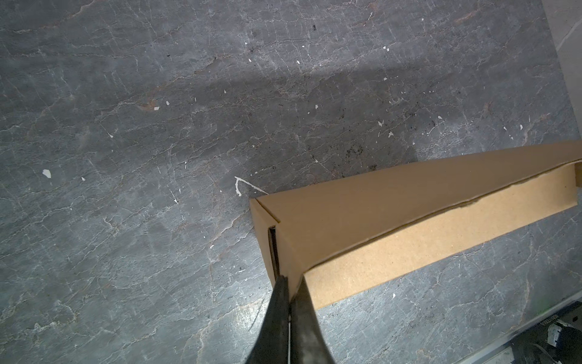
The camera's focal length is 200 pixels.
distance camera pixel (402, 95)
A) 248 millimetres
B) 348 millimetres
B) 348 millimetres
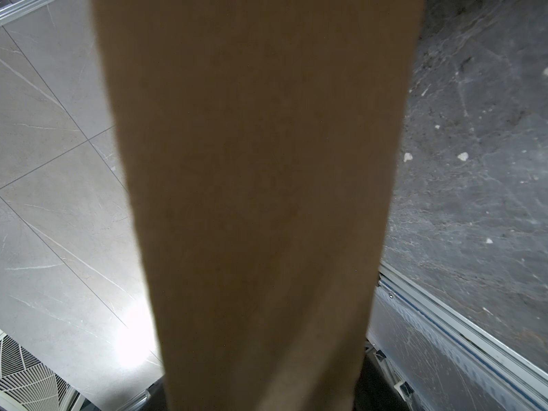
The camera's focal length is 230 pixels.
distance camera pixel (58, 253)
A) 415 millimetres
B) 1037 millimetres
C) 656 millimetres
C) 656 millimetres
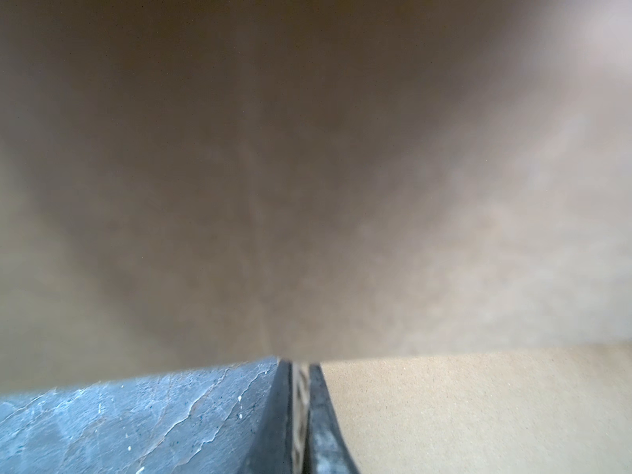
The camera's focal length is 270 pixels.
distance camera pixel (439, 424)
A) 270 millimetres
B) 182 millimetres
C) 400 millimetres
B) 182 millimetres
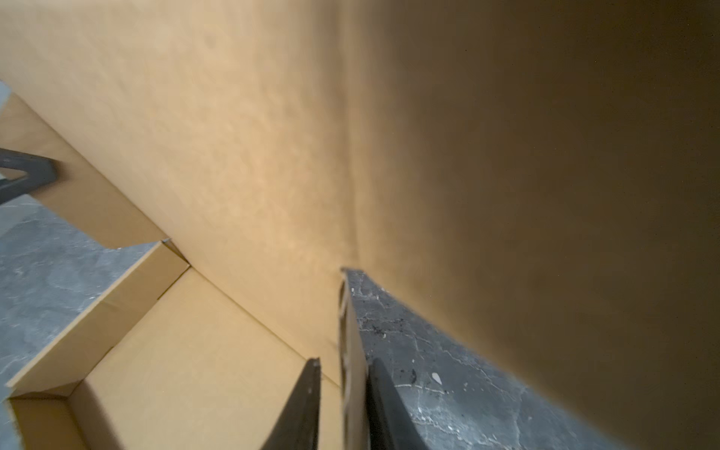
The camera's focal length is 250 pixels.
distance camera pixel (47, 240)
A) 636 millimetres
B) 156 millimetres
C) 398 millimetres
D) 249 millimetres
C) 398 millimetres
